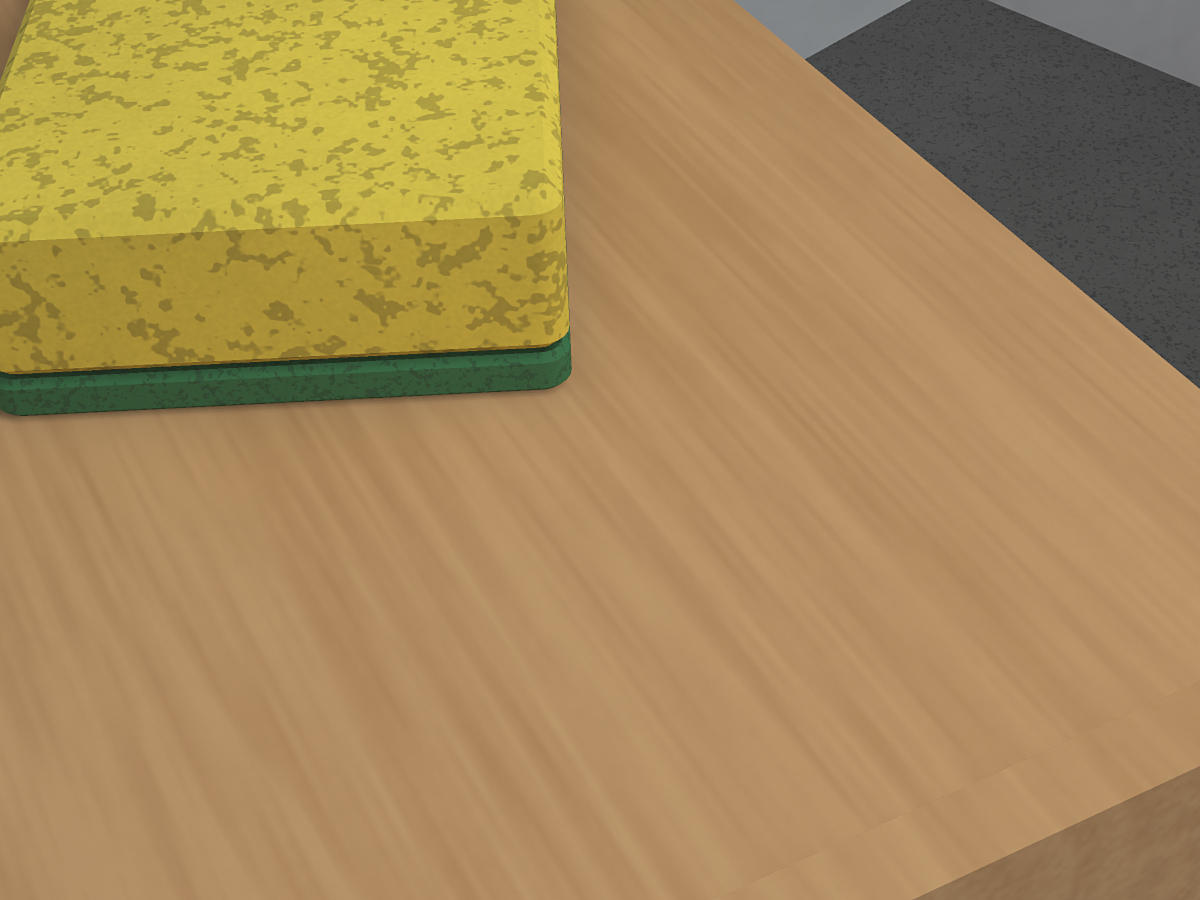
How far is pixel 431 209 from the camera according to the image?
9.37 inches

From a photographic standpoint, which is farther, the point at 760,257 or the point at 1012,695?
the point at 760,257

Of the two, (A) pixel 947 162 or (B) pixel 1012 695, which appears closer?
(B) pixel 1012 695

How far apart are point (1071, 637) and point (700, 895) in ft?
0.176

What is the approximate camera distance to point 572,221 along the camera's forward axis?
0.285m

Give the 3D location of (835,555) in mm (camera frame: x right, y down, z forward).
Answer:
(27, 12, 232)

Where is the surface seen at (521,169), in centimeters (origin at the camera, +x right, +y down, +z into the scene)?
(-0.9, -3.4, 24.2)

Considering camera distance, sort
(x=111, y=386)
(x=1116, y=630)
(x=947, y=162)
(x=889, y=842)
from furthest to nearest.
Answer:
(x=947, y=162), (x=111, y=386), (x=1116, y=630), (x=889, y=842)

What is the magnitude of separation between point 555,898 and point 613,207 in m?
0.120

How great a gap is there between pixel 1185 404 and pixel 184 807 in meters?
0.130

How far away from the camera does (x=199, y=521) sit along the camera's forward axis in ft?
0.787

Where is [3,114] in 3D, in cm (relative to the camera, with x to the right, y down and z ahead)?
(-7.6, -4.3, 25.6)

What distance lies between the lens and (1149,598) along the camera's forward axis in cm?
22.5

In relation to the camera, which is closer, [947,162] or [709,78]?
[709,78]

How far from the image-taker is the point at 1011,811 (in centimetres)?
20.2

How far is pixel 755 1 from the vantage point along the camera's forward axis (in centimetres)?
269.3

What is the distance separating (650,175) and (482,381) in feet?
0.180

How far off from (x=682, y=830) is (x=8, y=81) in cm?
13.5

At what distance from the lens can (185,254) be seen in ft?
0.787

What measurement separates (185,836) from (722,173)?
0.438 ft

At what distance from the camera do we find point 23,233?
9.36 inches

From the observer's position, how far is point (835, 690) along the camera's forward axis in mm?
216

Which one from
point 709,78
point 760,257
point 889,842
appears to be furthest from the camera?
point 709,78
